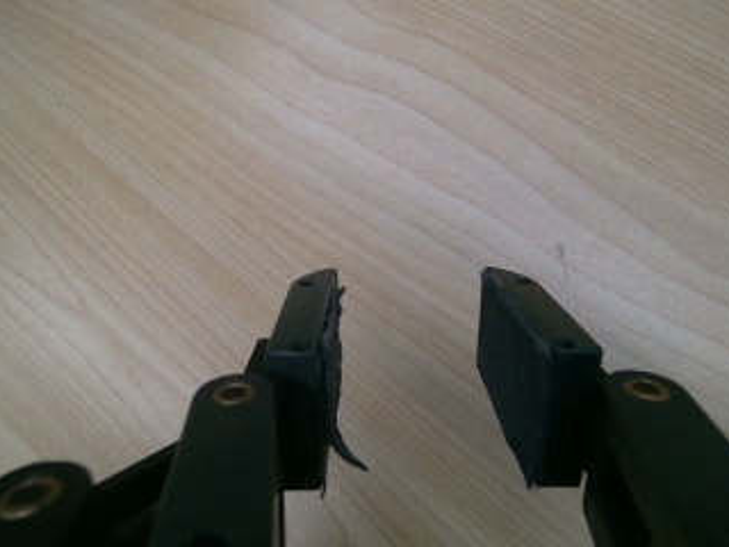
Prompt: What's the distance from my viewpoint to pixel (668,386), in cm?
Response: About 6.9 cm

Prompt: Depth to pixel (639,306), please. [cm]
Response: About 13.7 cm

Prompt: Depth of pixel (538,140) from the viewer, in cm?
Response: About 15.2 cm

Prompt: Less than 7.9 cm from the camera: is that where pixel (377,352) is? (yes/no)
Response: No

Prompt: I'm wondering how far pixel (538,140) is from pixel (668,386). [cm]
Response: About 10.2 cm

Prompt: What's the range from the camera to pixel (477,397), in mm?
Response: About 134 mm

